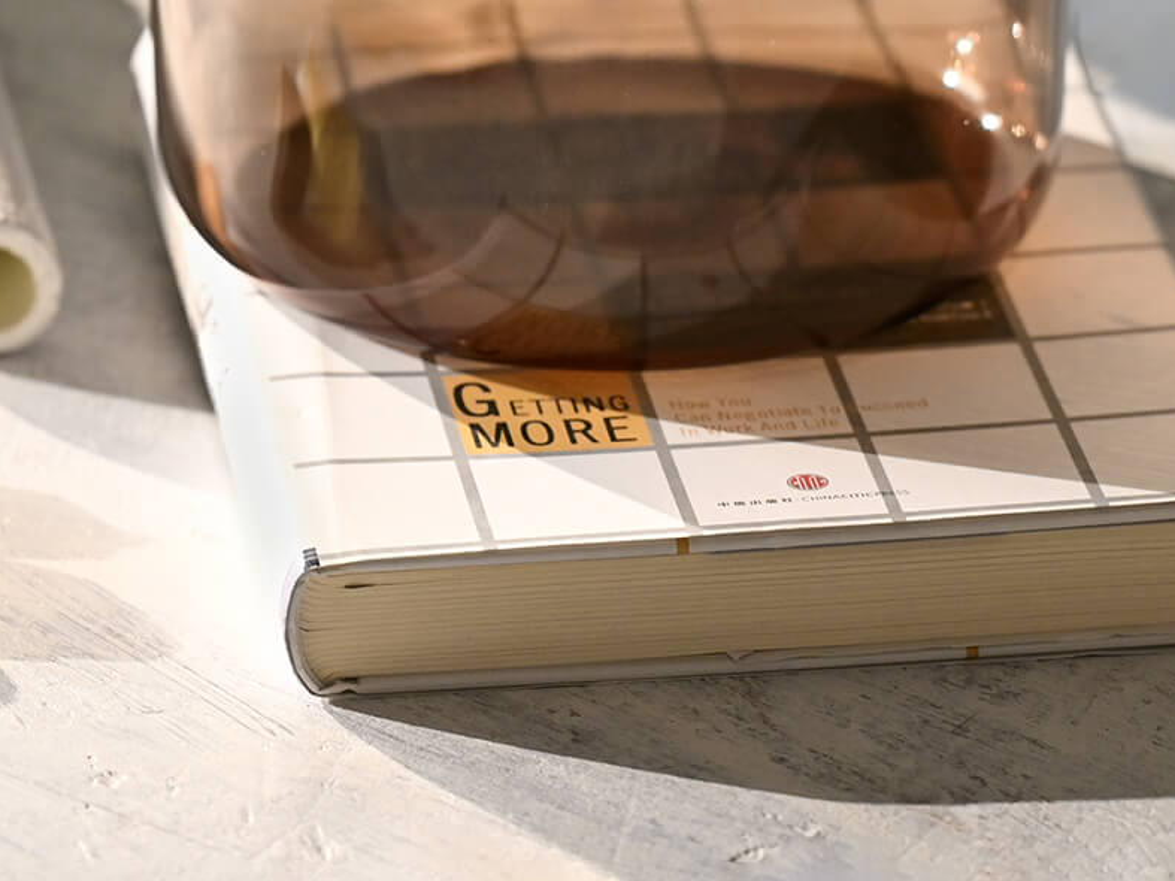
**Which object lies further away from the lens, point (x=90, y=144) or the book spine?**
Point (x=90, y=144).

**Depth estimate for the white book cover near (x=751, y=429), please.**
About 0.623 metres.

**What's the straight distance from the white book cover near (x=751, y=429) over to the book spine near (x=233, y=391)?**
About 0.085 metres.

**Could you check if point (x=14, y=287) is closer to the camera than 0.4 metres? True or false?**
False.

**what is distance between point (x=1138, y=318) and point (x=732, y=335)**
About 0.067 metres.

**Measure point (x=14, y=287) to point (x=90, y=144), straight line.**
About 0.069 metres.

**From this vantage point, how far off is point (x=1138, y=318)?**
About 0.654 metres.

